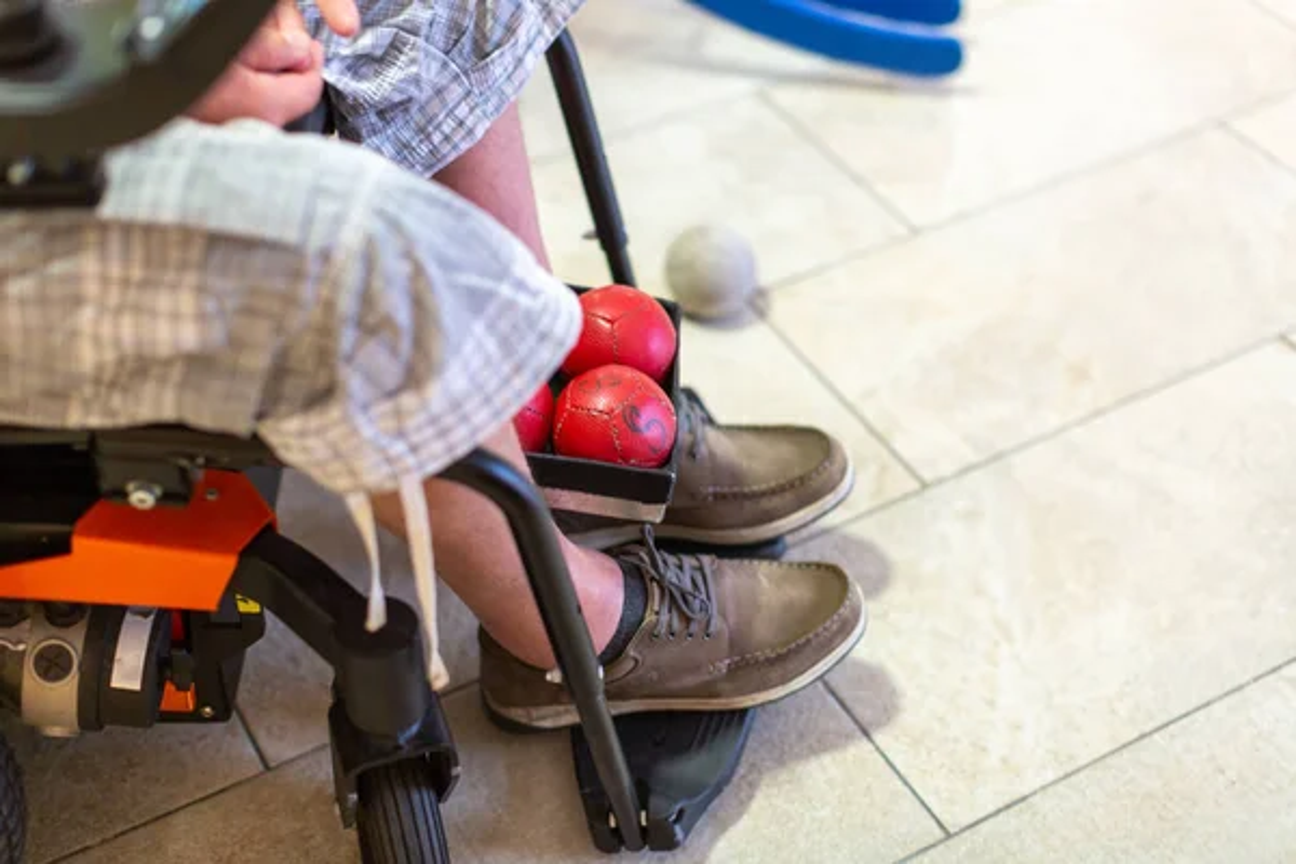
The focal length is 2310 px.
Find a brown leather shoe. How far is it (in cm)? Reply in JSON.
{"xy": [700, 640], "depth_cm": 168.0}
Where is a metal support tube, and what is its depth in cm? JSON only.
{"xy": [558, 623], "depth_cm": 141.0}
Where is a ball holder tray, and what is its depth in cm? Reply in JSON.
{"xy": [610, 476], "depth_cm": 160.3}
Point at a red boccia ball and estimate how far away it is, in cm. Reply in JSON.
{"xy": [614, 417], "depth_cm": 163.7}
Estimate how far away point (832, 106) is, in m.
2.31
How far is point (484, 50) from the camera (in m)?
1.54
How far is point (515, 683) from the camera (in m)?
1.66
